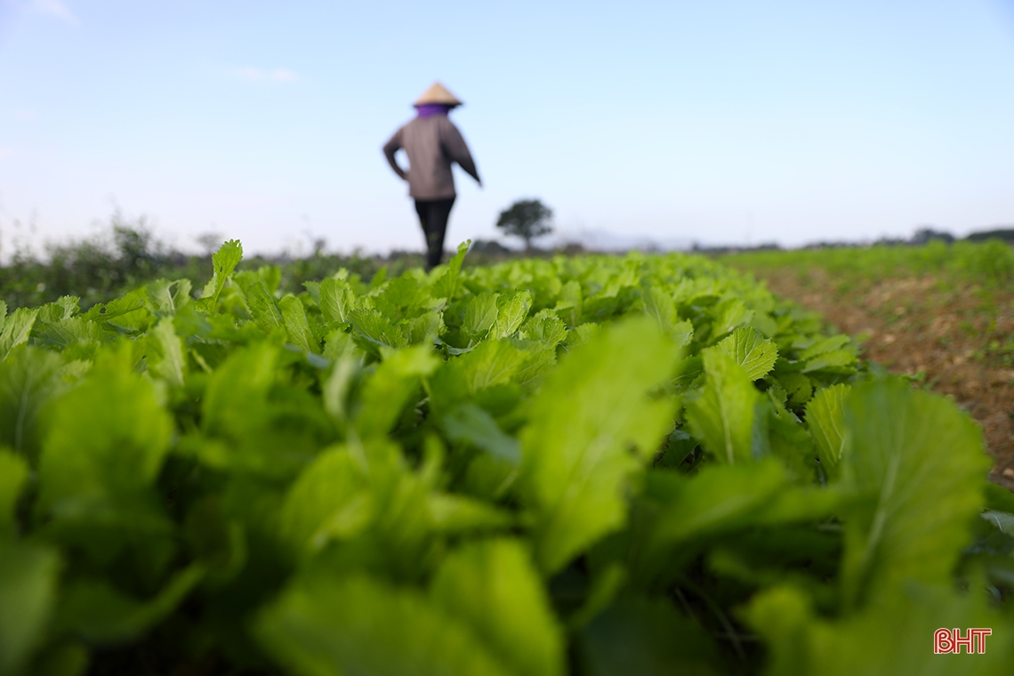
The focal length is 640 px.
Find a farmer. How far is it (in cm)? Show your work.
Pixel: (432, 164)
Edges: (432, 269), (434, 82)
Size in the image = sqrt((434 - 432)**2 + (269 - 82)**2) = 187 px
Physical size ~ 139.0 cm
Depth = focal length * physical size / size in the image = 640 * 139.0 / 187 = 475.7 cm
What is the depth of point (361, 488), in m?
1.036
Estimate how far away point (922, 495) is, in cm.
105.6
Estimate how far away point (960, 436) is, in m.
1.057
